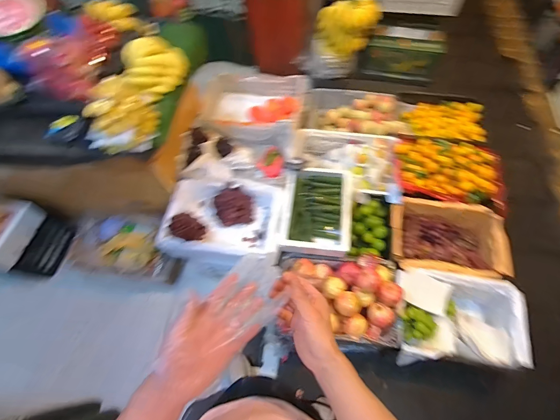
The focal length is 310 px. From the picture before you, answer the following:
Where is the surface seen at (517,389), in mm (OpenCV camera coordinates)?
(1006, 759, 1287)

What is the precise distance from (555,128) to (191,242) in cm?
258.0

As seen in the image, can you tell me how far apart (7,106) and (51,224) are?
0.89 metres

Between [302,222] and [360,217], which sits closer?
[302,222]

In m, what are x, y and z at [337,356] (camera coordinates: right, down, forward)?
(0.085, 0.215, 0.454)

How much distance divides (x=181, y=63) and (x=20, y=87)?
580 millimetres

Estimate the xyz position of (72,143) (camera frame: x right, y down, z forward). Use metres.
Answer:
(-0.757, -0.244, 1.142)

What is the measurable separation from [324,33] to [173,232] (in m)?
1.63

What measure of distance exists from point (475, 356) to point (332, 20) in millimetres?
2013

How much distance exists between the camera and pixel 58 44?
3.546 feet

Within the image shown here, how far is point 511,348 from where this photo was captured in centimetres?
120.3

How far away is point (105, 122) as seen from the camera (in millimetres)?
1016

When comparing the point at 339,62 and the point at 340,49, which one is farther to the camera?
the point at 339,62

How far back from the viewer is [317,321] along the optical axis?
46.5 centimetres

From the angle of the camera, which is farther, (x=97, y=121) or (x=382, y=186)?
(x=382, y=186)

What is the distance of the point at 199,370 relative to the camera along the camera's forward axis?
1.384 feet

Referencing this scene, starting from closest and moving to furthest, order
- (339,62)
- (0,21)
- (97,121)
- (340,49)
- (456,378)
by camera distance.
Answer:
(97,121) → (0,21) → (456,378) → (340,49) → (339,62)

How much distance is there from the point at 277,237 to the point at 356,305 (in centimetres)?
43.3

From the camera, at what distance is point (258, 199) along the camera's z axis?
1471 millimetres

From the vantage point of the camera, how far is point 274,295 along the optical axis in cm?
50.6

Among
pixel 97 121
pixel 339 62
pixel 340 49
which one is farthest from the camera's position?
pixel 339 62

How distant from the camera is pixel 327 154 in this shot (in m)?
1.74

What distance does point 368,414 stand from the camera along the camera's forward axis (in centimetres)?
42.4
